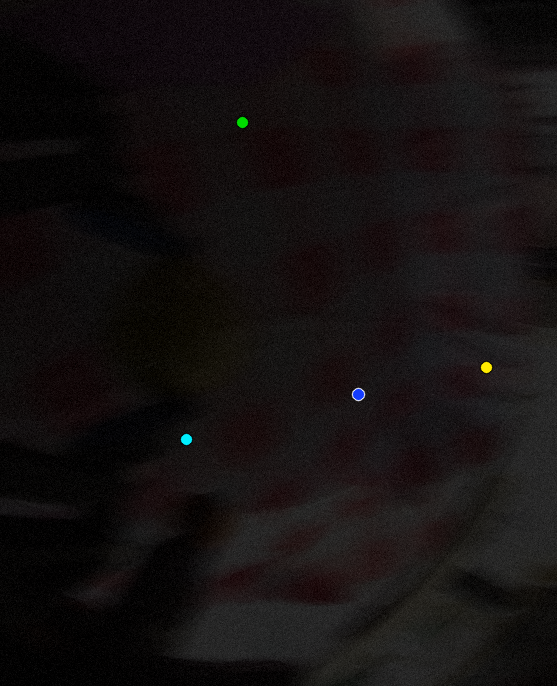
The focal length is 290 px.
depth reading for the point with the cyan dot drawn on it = 226 mm
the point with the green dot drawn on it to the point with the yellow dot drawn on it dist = 421 mm
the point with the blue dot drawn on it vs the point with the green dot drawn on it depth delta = 156 mm
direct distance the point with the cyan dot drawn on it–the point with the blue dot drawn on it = 210 mm
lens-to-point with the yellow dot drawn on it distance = 340 mm
